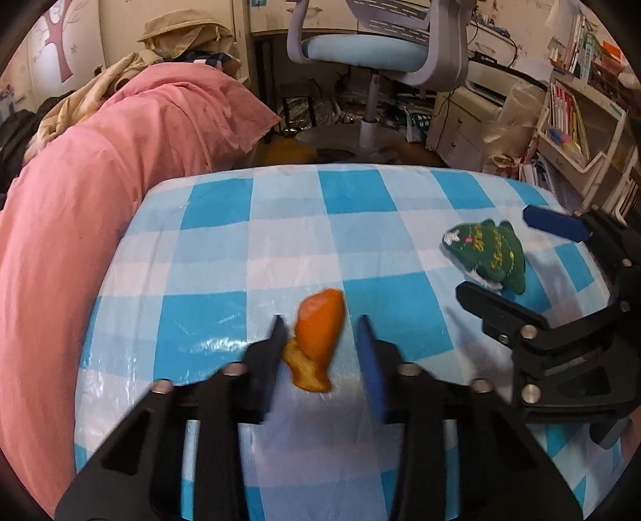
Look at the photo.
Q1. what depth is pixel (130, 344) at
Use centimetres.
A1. Pixel (130, 344) sits about 10.7 cm away.

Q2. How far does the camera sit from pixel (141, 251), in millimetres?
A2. Its depth is about 147 mm.

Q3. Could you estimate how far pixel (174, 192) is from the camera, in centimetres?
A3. It's 18.6 cm away.

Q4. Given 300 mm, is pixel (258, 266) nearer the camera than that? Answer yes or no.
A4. yes

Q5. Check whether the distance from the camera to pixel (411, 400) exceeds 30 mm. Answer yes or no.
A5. yes

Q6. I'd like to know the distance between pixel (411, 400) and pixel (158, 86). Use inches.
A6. I get 21.7 in.

